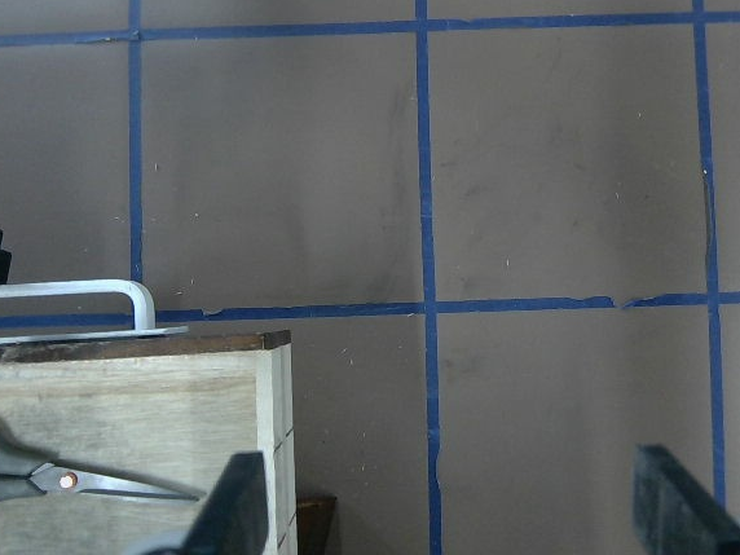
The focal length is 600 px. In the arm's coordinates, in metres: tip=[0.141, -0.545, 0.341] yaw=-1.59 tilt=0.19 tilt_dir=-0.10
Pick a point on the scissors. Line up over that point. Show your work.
Scissors: at (16, 471)
Going straight down, the gripper lands at: (413, 351)
Offset right in the image ≈ -0.244 m
Offset up in the image ≈ -0.054 m
Image right, in the arm's axes = (cos(yaw), sin(yaw)) = (cos(-1.59), sin(-1.59)) = (-0.019, -1.000)
Image up, in the arm's axes = (-sin(yaw), cos(yaw)) = (1.000, -0.019)
Move = offset right · image right + offset up · image up = -0.244 · (-0.019, -1.000) + (-0.054) · (1.000, -0.019) = (-0.049, 0.245) m
Target = tip + move = (0.141, -0.545) + (-0.049, 0.245) = (0.092, -0.300) m
Length of the move = √((-0.049)² + 0.245²) = 0.250 m
Lined up before the move (within 0.02 m)? 0.250 ≥ 0.02, so no
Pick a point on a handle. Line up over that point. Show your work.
Handle: at (93, 286)
Going straight down, the gripper lands at: (413, 351)
Offset right in the image ≈ -0.189 m
Offset up in the image ≈ 0.055 m
Image right, in the arm's axes = (cos(yaw), sin(yaw)) = (cos(-1.59), sin(-1.59)) = (-0.019, -1.000)
Image up, in the arm's axes = (-sin(yaw), cos(yaw)) = (1.000, -0.019)
Move = offset right · image right + offset up · image up = -0.189 · (-0.019, -1.000) + 0.055 · (1.000, -0.019) = (0.059, 0.188) m
Target = tip + move = (0.141, -0.545) + (0.059, 0.188) = (0.200, -0.357) m
Length of the move = √(0.059² + 0.188²) = 0.197 m
Lined up before the move (within 0.02 m)? 0.197 ≥ 0.02, so no
